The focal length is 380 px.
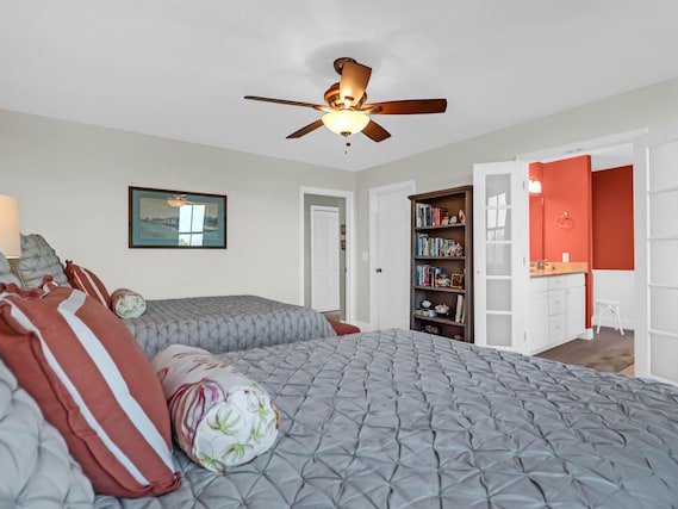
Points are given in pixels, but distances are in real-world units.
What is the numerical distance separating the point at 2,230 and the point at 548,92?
12.5ft

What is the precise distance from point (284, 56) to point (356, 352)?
1.96 m

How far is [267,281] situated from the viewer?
4996mm

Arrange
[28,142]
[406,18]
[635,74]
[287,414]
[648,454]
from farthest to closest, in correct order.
1. [28,142]
2. [635,74]
3. [406,18]
4. [287,414]
5. [648,454]

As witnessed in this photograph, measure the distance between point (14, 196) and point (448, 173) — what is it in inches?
174

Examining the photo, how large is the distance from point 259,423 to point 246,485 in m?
0.12

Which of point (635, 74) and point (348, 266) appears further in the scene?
point (348, 266)

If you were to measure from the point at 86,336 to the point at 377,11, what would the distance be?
207cm

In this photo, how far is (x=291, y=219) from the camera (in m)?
5.18

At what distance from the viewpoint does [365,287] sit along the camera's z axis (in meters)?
5.71

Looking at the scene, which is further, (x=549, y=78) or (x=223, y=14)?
(x=549, y=78)

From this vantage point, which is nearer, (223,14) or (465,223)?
(223,14)

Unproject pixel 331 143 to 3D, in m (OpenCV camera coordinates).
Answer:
(-0.08, -1.31, 4.45)

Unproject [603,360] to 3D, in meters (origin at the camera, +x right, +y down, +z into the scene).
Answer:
(2.87, 1.15, 3.96)

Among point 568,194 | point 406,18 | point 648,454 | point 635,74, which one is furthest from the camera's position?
point 568,194

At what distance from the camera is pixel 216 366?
1054mm

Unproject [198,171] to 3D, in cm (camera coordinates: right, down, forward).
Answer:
(-165, -98, 450)

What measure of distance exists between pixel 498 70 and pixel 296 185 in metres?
3.14

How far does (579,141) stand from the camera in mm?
3290

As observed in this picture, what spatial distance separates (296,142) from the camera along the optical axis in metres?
4.41

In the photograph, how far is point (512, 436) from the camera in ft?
3.14

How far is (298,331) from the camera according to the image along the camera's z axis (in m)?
2.93

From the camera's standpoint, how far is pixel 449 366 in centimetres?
157
